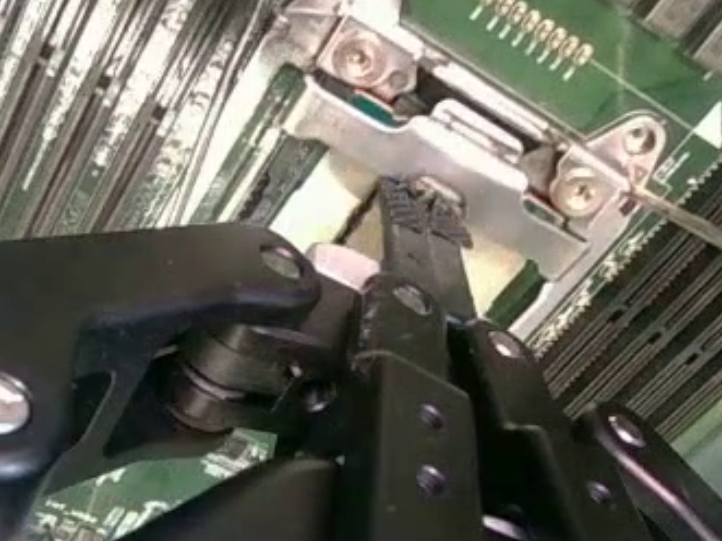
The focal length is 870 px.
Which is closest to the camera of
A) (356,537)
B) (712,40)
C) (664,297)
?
(356,537)

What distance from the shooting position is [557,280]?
15.9 cm

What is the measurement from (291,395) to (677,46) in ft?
0.29

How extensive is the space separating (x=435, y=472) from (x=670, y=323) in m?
0.11

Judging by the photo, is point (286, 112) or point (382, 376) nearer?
point (382, 376)

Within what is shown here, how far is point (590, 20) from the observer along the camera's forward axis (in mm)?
144

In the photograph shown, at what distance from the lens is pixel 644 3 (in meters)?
0.14

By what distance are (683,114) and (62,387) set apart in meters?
0.12

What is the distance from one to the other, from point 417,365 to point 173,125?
0.07 metres

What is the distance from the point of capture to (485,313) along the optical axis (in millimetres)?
168

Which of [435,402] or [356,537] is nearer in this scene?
[356,537]

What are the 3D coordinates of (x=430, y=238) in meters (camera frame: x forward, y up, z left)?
(0.146, 0.005, -0.012)

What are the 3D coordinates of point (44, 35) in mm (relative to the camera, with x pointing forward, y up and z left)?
(142, 39, 52)

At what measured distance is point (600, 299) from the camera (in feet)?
0.56

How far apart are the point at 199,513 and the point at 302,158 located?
0.09m

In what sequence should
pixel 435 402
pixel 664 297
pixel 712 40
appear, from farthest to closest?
pixel 664 297
pixel 712 40
pixel 435 402

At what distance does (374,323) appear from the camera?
0.365ft

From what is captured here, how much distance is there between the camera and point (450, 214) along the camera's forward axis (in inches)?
5.93

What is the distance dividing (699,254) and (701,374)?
3.0 cm

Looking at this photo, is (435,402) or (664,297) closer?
(435,402)

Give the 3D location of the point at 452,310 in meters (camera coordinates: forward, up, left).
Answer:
(0.133, -0.006, -0.014)

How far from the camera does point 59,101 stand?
0.486 ft

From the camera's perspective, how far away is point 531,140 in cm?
15.0
